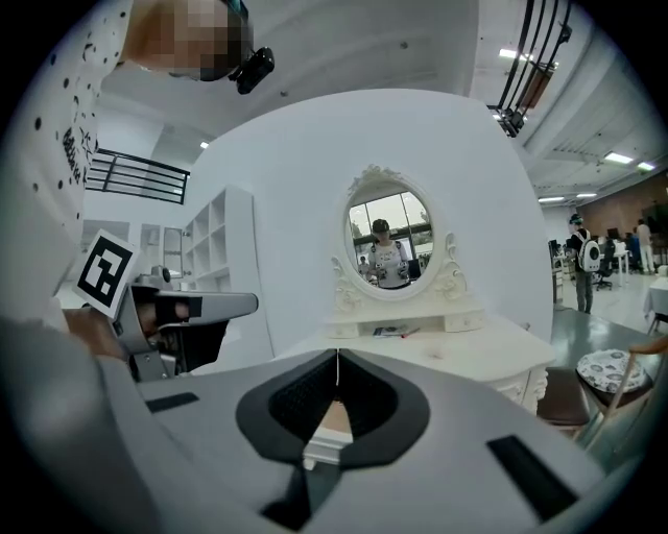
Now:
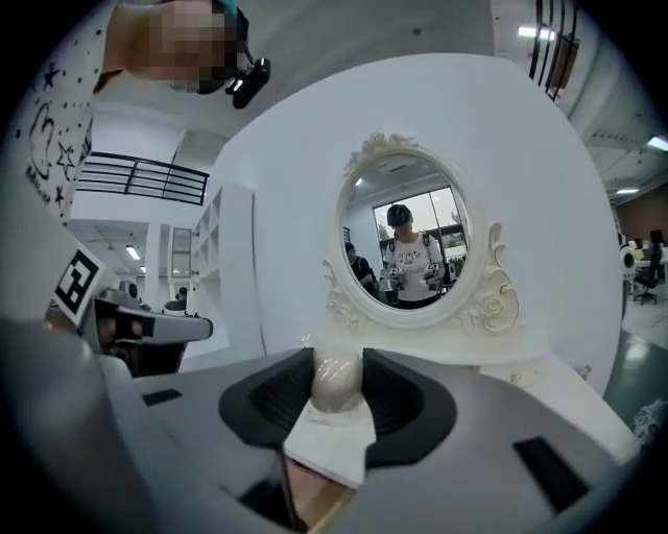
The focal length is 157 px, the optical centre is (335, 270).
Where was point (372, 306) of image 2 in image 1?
[371, 288]
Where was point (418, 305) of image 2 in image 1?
[398, 287]
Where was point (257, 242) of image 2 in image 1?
[260, 242]
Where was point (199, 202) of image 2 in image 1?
[180, 201]
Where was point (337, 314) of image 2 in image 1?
[345, 296]
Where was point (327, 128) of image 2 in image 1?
[330, 150]
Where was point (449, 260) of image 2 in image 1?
[419, 256]
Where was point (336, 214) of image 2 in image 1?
[341, 223]
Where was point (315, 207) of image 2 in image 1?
[322, 216]
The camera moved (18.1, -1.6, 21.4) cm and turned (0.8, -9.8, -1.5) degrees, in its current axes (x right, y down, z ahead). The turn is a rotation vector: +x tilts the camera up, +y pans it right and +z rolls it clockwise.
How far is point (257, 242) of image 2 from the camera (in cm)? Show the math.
In image 1: (260, 242)
Lens distortion: small
With the camera's turn undone = (260, 242) rotated by (-0.8, 9.8, 1.5) degrees = (292, 244)
Disparity in x = 292 − 257 = 35 px
Pixels from centre = 292 − 335 = -43 px
Depth = (focal length × move right − pixels from centre × move ahead) ÷ disparity = (157 × 18.1 − (-43) × 21.4) ÷ 35 = (2841.7 − (-920.2)) ÷ 35 = 3761.9 ÷ 35 = 107.5 cm
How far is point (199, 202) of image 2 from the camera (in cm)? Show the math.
In image 1: (180, 201)
Lens distortion: too large to triangulate
Depth ≈ 254.9 cm
